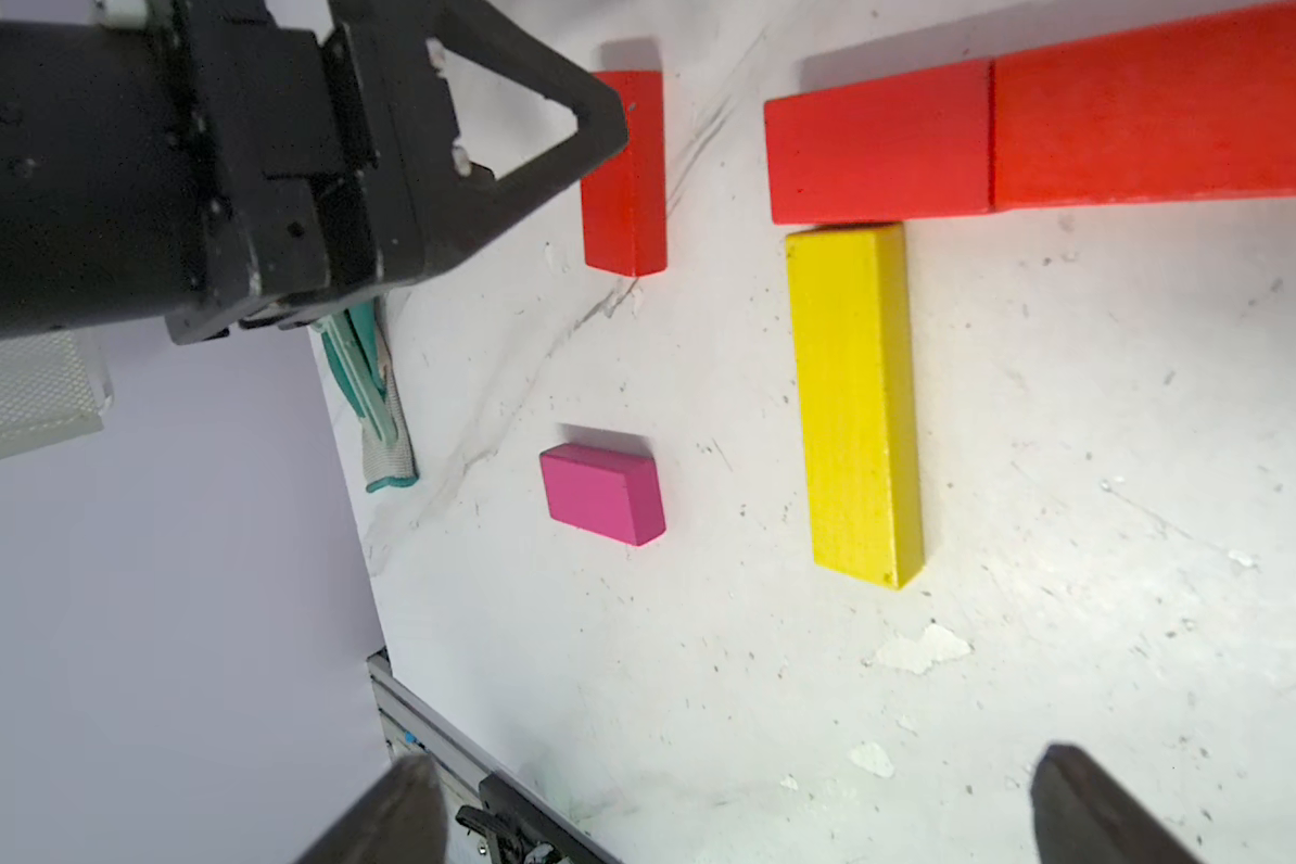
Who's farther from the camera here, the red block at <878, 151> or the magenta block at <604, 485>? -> The magenta block lies farther out.
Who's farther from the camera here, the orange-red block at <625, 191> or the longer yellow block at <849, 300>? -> The orange-red block lies farther out.
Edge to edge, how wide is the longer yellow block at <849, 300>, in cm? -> Approximately 3.0 cm.
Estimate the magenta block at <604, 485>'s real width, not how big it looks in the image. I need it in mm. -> 32 mm
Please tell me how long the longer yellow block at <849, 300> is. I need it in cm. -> 8.9 cm.
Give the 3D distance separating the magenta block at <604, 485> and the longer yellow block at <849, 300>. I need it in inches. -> Roughly 5.4 in in a straight line.
